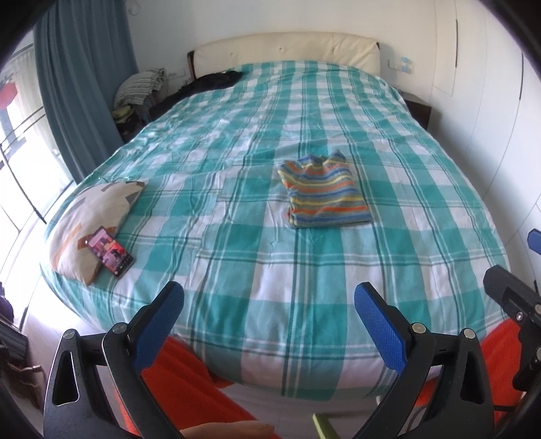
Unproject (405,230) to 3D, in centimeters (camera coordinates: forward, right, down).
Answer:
(40.3, 31.6, 1.3)

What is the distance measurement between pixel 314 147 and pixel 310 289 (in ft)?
1.558

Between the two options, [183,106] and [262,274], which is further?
[183,106]

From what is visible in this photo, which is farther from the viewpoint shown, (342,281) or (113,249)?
(113,249)

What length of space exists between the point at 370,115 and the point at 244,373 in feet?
3.764

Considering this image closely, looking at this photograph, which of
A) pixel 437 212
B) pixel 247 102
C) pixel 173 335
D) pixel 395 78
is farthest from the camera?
pixel 395 78

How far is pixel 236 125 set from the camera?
0.869 metres

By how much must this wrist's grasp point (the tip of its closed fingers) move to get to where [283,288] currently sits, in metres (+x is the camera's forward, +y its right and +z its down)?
(0.229, 0.028, 0.078)

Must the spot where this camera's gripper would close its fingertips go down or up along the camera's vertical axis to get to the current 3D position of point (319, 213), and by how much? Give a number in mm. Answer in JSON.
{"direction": "up", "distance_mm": 58}

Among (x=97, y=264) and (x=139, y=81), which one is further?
(x=139, y=81)

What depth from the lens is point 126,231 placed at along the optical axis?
498 millimetres

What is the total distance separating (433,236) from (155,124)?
62.00 inches

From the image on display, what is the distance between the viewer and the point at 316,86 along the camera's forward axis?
44.95 inches

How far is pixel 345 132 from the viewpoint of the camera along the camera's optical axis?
0.721 meters

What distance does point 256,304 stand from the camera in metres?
0.345

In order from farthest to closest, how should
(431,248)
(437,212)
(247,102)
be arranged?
1. (247,102)
2. (437,212)
3. (431,248)

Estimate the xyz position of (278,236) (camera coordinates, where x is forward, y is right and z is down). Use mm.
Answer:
(441, 21, 24)

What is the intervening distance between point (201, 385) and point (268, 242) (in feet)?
0.990

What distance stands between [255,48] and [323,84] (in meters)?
0.698

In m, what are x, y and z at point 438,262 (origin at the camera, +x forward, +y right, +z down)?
(0.338, 0.370, 0.082)

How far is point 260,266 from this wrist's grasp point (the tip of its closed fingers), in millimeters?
270

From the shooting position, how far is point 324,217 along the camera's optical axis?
43.3cm

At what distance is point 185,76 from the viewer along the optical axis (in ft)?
5.432

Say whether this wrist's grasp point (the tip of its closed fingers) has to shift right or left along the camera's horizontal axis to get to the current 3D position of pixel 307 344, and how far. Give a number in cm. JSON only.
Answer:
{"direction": "right", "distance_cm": 6.5}

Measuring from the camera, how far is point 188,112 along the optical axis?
1.202m

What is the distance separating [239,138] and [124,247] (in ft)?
1.862

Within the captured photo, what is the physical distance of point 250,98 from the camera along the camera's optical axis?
46.71 inches
